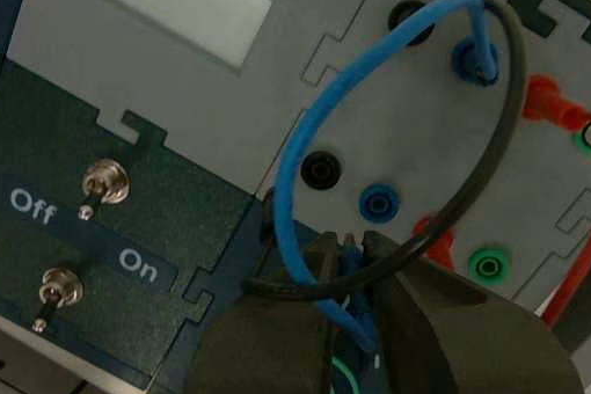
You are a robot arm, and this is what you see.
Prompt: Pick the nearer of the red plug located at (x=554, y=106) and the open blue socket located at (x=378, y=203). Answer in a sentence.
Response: Comparing how far the red plug located at (x=554, y=106) and the open blue socket located at (x=378, y=203) are from the camera, the nearer is the red plug.

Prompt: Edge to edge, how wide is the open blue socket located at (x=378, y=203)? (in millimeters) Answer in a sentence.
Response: The physical width of the open blue socket located at (x=378, y=203) comes out to 14 mm.

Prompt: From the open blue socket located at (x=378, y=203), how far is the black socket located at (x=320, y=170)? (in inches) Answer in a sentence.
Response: The segment joining the open blue socket located at (x=378, y=203) and the black socket located at (x=320, y=170) has a length of 0.9 in.

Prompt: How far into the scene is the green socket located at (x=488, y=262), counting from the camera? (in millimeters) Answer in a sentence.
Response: The estimated depth of the green socket located at (x=488, y=262) from the camera is 175 mm.

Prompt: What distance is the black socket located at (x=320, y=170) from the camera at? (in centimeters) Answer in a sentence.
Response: The distance from the camera to the black socket located at (x=320, y=170) is 17.0 cm.

